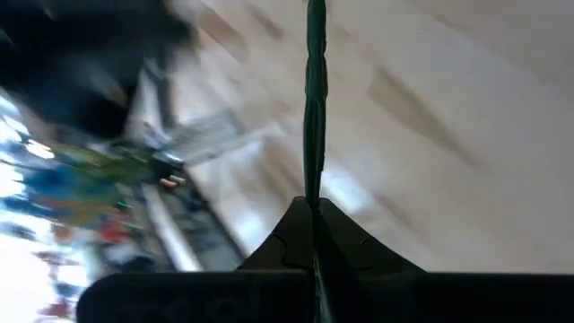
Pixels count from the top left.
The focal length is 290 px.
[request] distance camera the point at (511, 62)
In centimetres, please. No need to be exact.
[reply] 18 centimetres
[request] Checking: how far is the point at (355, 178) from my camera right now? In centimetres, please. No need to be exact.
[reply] 32 centimetres
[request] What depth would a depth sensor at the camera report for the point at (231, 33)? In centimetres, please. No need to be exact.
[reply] 41 centimetres
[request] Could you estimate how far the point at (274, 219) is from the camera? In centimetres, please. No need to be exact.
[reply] 52 centimetres
